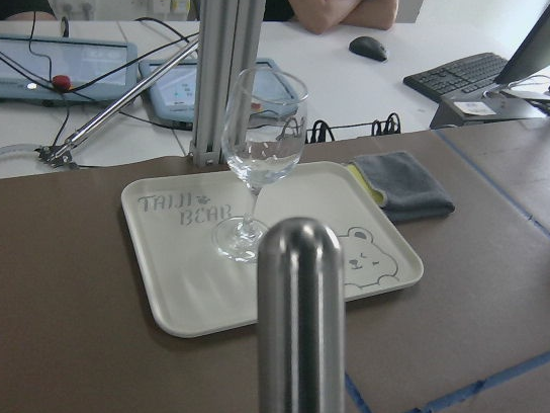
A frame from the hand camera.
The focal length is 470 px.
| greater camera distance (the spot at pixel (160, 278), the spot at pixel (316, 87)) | The spot at pixel (316, 87) |
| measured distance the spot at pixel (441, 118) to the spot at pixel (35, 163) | 78 cm |
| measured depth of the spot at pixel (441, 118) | 100 cm |
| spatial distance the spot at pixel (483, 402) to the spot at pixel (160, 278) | 33 cm |
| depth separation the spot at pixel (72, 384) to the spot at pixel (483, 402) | 6 cm |
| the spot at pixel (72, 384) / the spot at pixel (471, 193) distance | 57 cm |
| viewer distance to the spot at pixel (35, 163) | 71 cm |
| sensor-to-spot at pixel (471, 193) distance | 69 cm |
